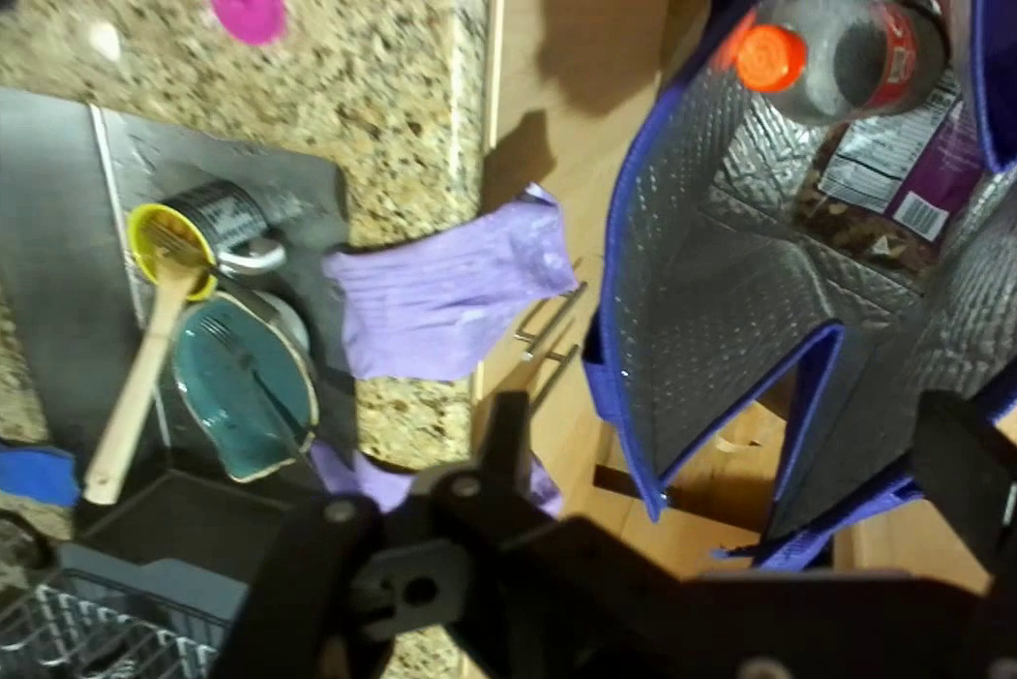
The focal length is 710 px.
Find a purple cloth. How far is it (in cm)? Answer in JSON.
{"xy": [440, 289], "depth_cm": 50.9}
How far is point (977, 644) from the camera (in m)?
0.074
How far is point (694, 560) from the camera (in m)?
1.438
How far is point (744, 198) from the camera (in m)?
0.575
